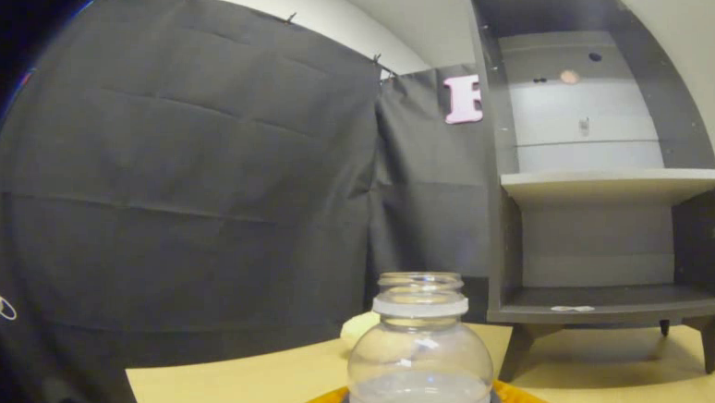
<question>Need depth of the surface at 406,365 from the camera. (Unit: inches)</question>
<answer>~3.4 in</answer>
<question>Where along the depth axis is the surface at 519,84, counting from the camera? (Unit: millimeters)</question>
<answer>~725 mm</answer>
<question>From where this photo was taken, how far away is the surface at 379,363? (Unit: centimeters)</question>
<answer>~9.2 cm</answer>
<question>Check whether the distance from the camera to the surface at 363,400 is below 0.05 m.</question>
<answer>no</answer>
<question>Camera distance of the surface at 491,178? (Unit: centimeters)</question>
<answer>~41.6 cm</answer>
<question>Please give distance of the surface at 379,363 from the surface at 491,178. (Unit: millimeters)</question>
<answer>~395 mm</answer>
